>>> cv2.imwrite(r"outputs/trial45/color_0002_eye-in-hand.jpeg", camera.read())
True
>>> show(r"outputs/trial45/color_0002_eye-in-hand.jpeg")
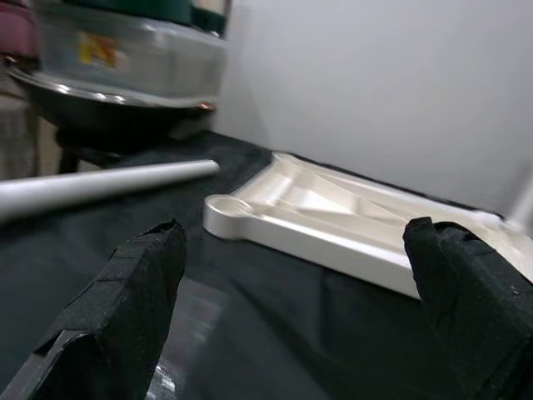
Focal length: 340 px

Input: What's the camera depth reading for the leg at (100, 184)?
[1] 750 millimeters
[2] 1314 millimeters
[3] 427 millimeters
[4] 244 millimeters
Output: 3
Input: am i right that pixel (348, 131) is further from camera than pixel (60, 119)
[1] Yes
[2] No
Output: 1
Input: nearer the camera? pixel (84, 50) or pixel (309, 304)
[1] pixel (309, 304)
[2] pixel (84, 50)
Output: 1
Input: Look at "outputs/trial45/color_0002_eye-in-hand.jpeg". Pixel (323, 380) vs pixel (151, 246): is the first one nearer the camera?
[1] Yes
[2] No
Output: 2
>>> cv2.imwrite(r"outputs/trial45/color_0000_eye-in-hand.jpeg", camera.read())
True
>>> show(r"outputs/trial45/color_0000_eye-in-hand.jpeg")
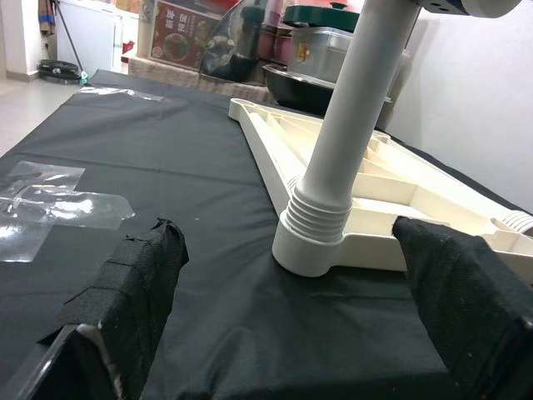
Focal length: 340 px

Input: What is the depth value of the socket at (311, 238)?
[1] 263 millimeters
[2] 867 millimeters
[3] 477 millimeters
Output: 1
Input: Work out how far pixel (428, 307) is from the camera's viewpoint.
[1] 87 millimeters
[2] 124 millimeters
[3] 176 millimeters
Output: 1
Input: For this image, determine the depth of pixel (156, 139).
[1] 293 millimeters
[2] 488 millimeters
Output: 2
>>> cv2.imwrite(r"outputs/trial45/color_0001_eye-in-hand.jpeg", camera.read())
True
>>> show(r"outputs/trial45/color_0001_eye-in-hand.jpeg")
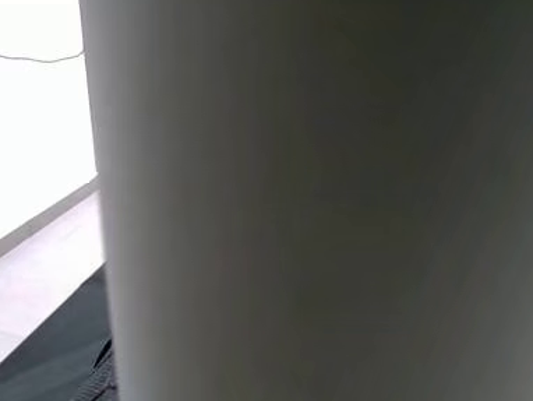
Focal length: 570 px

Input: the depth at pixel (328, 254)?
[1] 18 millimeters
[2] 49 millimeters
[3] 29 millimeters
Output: 2
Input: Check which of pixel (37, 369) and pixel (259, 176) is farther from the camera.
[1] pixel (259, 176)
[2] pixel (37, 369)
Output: 2
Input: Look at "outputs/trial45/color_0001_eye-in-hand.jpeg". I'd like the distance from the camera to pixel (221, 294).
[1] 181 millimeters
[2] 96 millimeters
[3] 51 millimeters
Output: 3
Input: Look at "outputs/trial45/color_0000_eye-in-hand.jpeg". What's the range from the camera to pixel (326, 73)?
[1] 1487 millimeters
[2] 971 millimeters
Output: 2
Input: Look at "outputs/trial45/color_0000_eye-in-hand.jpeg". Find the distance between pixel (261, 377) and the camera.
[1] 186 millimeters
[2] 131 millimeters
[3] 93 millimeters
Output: 1
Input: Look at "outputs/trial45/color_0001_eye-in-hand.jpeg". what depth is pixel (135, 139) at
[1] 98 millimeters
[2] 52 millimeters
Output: 2
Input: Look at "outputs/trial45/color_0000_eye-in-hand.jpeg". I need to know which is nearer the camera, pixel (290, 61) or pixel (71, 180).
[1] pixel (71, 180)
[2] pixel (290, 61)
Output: 1
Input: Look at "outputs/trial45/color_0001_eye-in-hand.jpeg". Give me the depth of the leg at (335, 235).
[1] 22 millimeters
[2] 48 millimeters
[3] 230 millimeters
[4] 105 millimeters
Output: 2
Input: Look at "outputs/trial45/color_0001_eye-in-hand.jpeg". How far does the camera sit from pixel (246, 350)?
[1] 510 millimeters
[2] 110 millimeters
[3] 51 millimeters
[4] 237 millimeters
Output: 3
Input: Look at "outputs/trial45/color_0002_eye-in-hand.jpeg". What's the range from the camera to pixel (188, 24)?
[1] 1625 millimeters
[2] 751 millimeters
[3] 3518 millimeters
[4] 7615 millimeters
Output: 2
